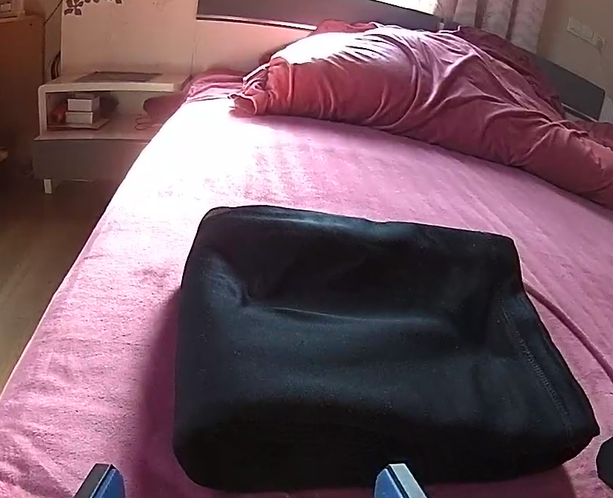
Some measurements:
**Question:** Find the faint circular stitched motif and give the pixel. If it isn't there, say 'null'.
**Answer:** null

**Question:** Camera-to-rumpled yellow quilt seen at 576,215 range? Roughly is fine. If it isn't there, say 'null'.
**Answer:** null

